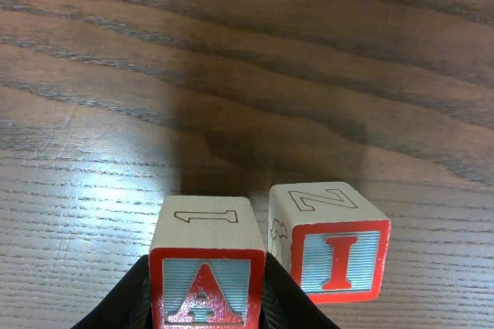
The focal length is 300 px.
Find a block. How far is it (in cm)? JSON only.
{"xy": [327, 227], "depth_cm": 8.6}
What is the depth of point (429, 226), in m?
0.120
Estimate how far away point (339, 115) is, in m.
0.106
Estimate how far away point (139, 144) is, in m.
0.109
